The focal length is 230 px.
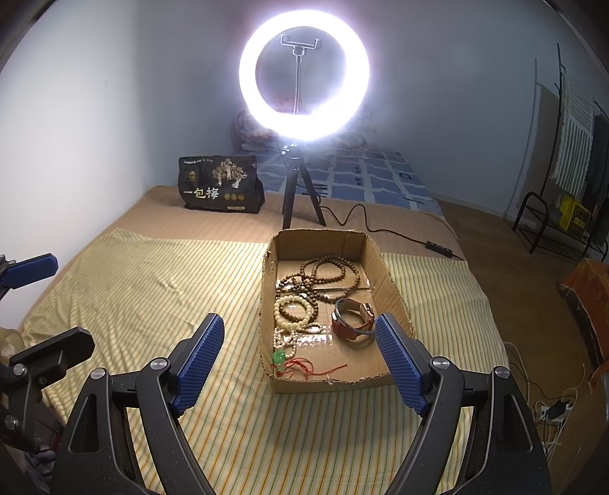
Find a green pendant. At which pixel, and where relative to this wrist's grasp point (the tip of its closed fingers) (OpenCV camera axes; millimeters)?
(279, 357), offset (-26, 91, 138)

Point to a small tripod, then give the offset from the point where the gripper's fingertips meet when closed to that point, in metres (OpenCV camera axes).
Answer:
(290,193), offset (-0.019, -0.159, 0.340)

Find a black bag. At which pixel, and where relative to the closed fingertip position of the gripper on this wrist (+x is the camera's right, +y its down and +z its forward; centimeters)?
(220, 183), offset (-20.3, -21.5, 42.8)

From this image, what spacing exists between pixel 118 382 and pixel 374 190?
849 millimetres

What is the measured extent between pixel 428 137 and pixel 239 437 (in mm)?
1829

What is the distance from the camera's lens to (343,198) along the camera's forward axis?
70.5 cm

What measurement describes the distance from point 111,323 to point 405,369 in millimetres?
428

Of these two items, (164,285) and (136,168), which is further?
(136,168)

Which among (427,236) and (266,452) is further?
(427,236)

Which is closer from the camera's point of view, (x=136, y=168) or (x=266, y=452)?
(x=266, y=452)

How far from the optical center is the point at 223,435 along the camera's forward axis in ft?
0.628

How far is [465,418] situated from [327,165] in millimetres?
1032

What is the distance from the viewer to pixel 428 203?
0.728 m

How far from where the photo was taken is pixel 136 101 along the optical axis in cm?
49.9

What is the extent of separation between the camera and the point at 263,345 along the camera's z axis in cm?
23.7

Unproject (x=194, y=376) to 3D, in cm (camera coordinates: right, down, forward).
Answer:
(-4.0, 4.7, 7.4)

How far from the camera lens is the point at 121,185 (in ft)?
1.849

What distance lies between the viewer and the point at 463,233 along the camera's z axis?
1.202 m

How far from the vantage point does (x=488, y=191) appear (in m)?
1.408

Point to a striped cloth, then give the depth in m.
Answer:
(152, 289), 0.360 m

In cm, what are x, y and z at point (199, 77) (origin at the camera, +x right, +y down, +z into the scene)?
(-43.8, -76.8, 74.3)

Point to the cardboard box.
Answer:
(388,270)

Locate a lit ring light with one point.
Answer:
(304,76)
